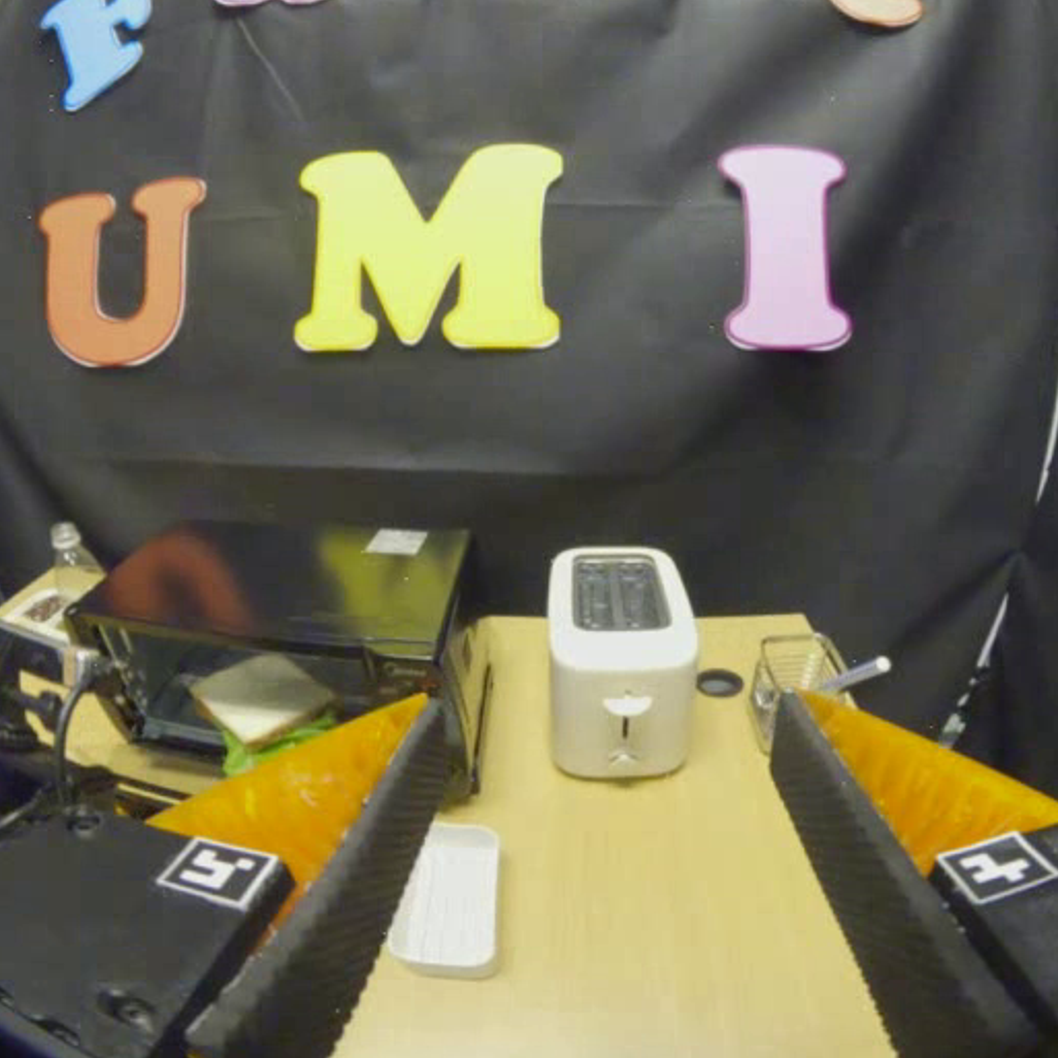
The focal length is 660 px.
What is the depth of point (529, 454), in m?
0.828
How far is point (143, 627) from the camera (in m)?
0.409
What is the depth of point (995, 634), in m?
0.921
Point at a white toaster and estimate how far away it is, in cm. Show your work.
Location: (625, 644)
Endpoints: (551, 662), (696, 662)
Apparent span = 696 − 551 = 145 px
True span ≈ 11.1 cm
Distance = focal length × true span ÷ apparent span = 660 × 11.1 ÷ 145 = 50.5 cm
